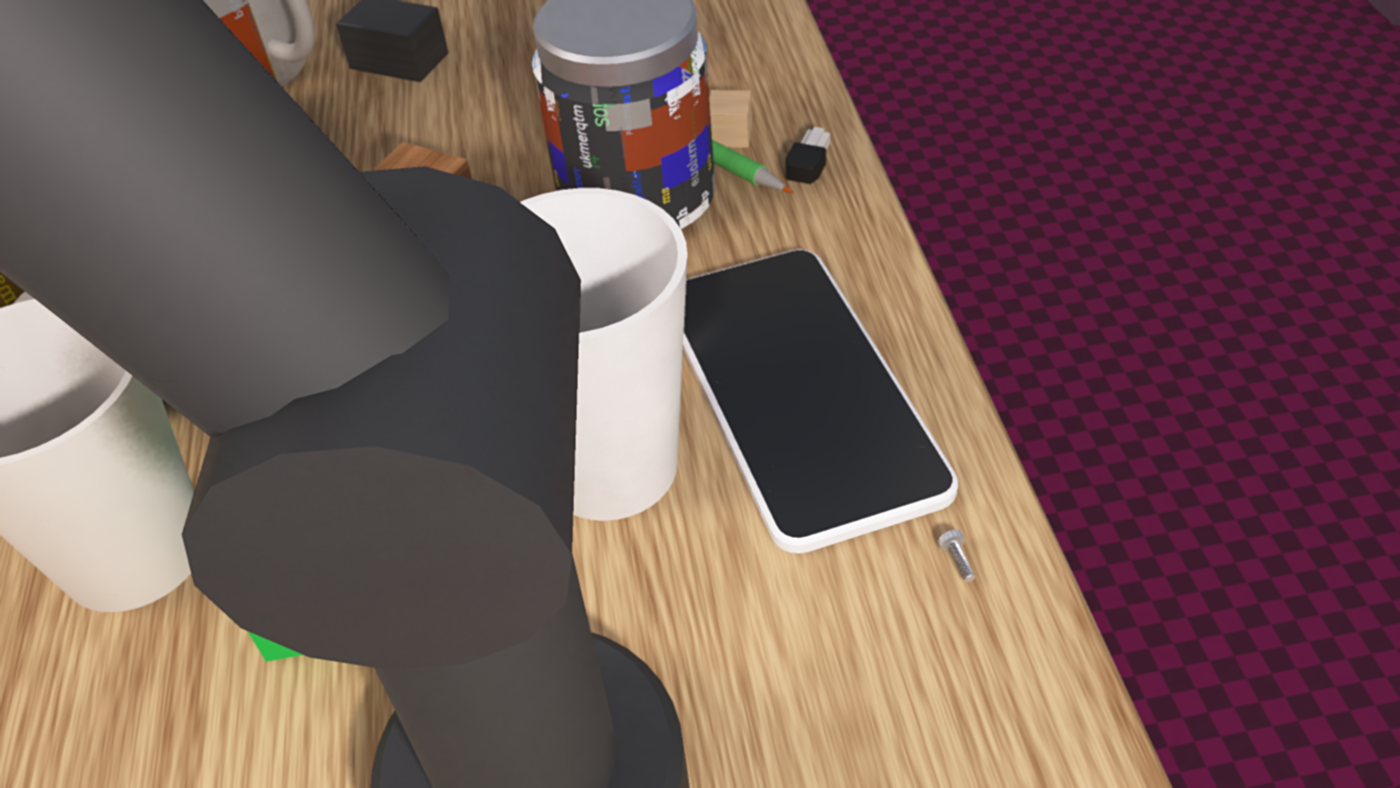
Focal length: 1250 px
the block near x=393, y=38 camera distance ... 27.2 inches.
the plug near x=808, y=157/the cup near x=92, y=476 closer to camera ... The cup.
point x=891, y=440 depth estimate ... 19.5 inches.
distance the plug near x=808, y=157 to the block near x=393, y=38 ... 9.7 inches.
